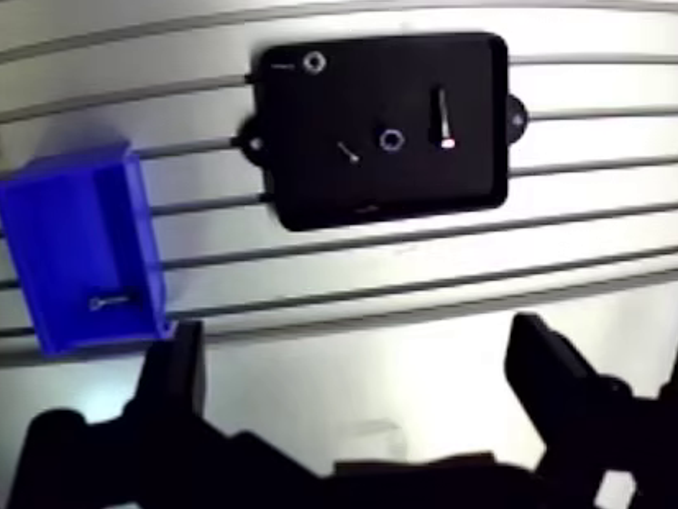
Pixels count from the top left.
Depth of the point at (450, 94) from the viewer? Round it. ~50 cm
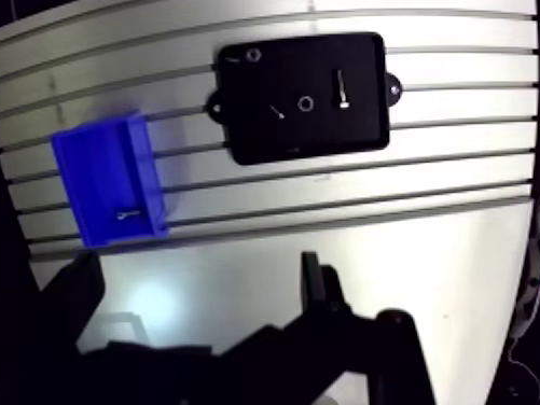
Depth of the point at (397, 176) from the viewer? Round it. ~54 cm
